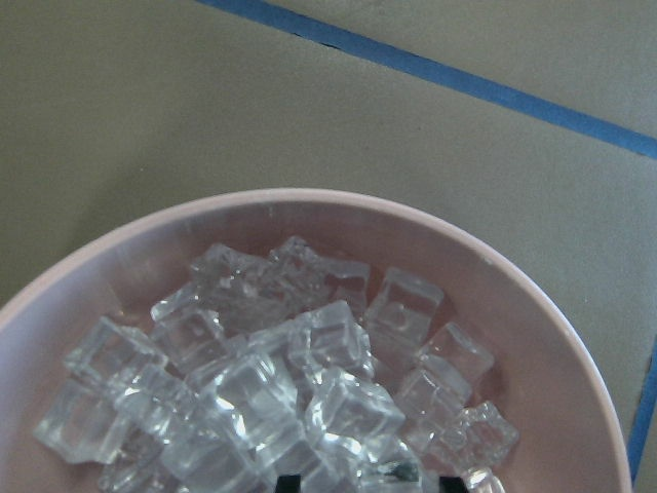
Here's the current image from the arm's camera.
1. Which way across the photo must the pink bowl at column 546, row 385 be dragged so that it reaches the ice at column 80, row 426? Answer right or left.
left
2. Is the ice under 2 inches across? Return a boolean.
true
